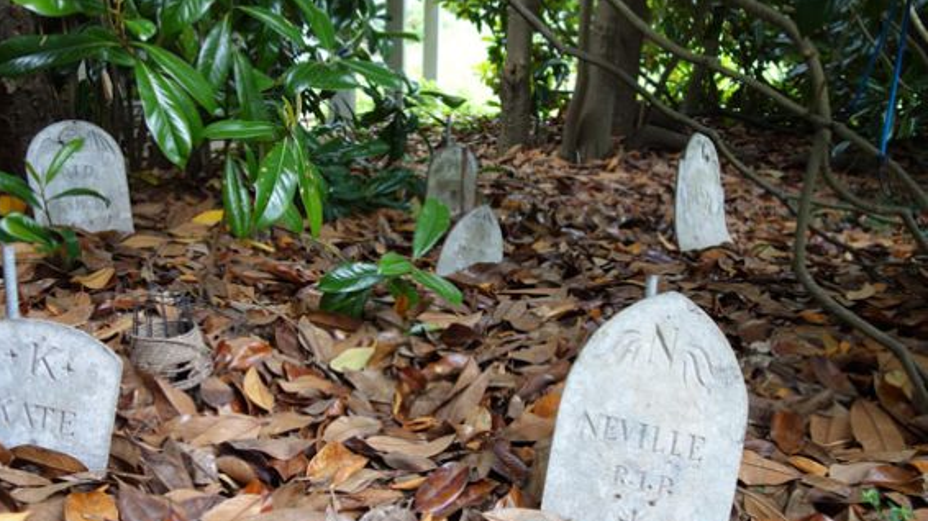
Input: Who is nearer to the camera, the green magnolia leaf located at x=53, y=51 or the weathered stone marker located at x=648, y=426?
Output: weathered stone marker
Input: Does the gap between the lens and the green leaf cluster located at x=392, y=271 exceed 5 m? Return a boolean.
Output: False
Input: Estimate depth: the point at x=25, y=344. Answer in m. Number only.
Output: 2.16
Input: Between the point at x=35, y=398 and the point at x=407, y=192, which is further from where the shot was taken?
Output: point at x=407, y=192
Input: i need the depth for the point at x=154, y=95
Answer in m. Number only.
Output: 2.37
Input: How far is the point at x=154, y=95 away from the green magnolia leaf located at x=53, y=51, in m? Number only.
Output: 0.24
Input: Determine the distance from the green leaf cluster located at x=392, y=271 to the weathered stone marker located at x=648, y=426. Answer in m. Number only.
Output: 0.70
